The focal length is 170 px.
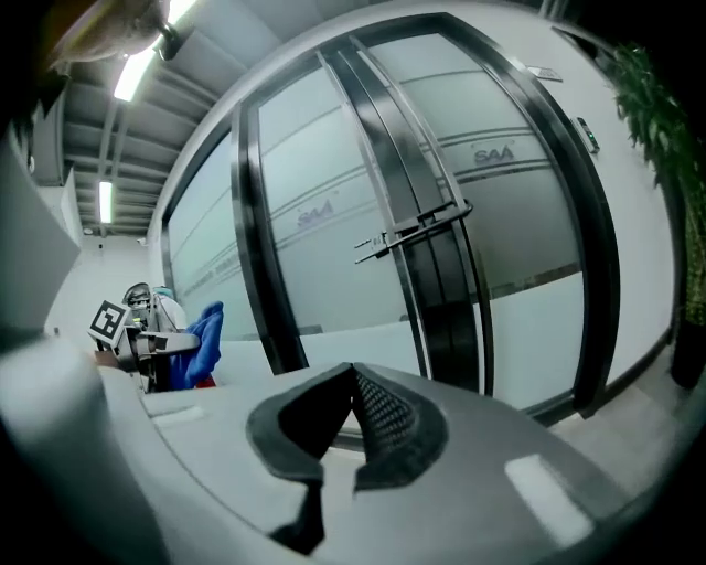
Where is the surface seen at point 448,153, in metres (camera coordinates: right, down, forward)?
(0.379, -0.523, 0.524)

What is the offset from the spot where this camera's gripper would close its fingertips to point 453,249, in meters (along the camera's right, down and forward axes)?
(0.367, -0.173, 0.443)

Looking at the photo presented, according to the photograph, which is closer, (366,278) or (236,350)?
(366,278)

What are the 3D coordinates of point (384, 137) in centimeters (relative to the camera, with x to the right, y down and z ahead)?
(12.7, -62.6, 57.8)

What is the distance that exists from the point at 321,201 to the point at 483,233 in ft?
2.266

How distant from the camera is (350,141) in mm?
640

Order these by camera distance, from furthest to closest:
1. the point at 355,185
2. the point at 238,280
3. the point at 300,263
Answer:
the point at 238,280 > the point at 300,263 > the point at 355,185

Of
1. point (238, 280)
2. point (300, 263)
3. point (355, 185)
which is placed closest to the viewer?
point (355, 185)

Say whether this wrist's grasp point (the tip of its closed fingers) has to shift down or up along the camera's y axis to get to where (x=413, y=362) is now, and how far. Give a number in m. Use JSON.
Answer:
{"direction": "down", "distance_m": 0.284}

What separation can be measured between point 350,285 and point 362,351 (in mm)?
303

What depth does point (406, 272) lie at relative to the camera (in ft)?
1.985

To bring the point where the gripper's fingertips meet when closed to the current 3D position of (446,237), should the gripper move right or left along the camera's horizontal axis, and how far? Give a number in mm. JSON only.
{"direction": "right", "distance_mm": 341}

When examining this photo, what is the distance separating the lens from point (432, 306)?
593mm

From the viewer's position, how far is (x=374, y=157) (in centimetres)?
59.6

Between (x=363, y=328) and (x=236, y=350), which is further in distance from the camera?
(x=236, y=350)

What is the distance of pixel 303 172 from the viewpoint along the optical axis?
73.2 cm

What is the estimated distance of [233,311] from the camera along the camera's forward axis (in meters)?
1.020

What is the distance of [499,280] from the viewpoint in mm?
515

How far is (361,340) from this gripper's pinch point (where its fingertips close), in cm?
64.0

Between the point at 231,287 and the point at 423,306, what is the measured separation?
46.74 inches

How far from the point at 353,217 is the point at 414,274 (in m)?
0.339

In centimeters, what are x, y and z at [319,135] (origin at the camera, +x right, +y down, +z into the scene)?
(-18.3, -76.2, 68.5)

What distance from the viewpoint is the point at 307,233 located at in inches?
29.70

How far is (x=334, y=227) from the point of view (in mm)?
707

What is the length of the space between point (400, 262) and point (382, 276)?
0.097m

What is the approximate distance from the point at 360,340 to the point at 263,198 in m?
0.926

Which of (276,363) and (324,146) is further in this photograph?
(276,363)
